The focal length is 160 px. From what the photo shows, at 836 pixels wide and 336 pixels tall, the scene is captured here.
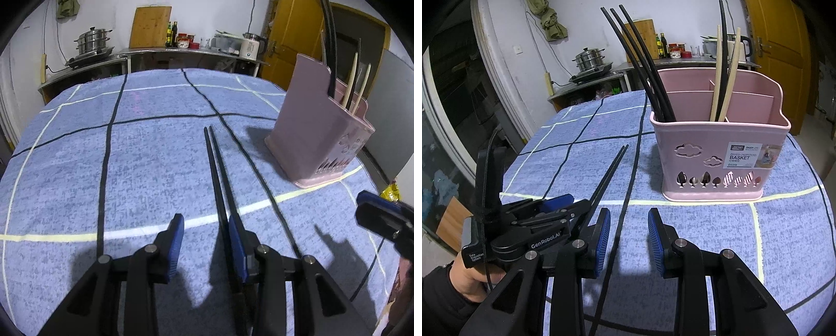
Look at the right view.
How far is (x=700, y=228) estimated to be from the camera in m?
0.159

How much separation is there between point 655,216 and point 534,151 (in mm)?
425

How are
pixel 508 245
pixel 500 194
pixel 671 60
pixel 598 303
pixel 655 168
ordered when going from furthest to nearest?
pixel 671 60
pixel 500 194
pixel 655 168
pixel 598 303
pixel 508 245

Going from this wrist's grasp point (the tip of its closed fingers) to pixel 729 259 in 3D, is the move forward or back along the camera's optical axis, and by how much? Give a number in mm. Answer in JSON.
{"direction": "back", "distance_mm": 70}

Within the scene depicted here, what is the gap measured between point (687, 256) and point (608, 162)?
0.234 m

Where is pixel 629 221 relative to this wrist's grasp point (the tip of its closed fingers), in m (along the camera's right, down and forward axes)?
(0.001, 0.023, 0.062)

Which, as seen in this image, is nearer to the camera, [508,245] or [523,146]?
[508,245]

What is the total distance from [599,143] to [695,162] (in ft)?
0.759

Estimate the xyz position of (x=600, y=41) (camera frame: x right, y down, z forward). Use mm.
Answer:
(-271, -1341, 1169)

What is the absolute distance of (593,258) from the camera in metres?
0.067

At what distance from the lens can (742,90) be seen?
146mm

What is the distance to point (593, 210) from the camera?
21.7 cm

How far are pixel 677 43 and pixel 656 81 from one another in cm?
151.2

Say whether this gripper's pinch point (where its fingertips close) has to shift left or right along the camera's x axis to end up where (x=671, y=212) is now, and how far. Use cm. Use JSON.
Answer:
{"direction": "right", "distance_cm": 5.2}

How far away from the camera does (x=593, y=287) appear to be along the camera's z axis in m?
0.141

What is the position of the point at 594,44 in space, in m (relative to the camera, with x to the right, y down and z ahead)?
(-0.335, -1.325, 1.199)

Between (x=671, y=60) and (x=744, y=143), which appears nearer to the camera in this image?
(x=744, y=143)

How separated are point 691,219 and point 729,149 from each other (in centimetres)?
9.1

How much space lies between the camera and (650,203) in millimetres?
201

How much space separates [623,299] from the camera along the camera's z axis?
0.412 feet

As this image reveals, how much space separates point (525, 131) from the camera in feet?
3.801

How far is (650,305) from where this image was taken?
0.116 metres

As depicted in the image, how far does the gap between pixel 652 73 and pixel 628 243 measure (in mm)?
184

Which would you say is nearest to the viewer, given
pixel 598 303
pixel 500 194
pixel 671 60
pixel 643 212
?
pixel 598 303

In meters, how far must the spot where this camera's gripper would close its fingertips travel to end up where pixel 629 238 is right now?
0.060

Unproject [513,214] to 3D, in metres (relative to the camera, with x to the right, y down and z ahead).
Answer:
(-0.145, 0.051, 0.160)
